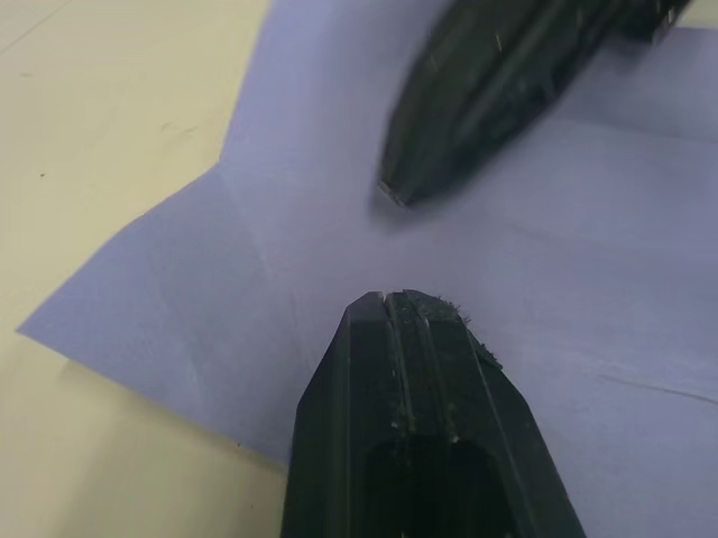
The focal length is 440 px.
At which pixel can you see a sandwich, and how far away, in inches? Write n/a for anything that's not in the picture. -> n/a
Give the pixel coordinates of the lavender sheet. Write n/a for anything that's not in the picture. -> <224, 281>
